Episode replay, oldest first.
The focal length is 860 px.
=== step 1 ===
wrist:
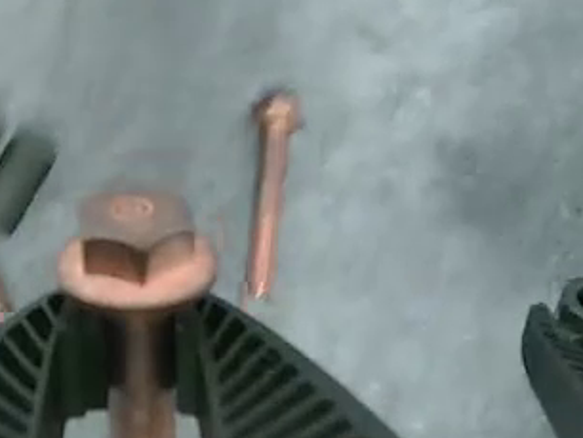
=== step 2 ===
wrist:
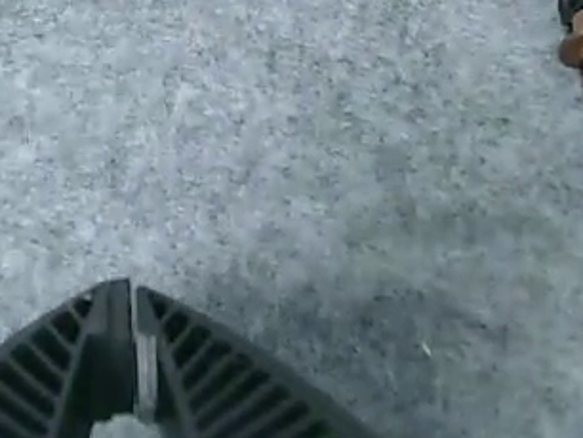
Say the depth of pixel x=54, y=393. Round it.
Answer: 4 inches
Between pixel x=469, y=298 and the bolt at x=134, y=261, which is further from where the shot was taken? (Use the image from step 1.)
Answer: Pixel x=469, y=298
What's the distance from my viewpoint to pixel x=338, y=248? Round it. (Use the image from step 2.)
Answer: 8 inches
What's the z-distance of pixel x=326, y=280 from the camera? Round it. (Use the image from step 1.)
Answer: 13 inches
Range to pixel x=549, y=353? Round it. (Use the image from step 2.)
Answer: 7 inches
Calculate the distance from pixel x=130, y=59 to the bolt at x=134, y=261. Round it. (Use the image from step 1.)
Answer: 9 inches
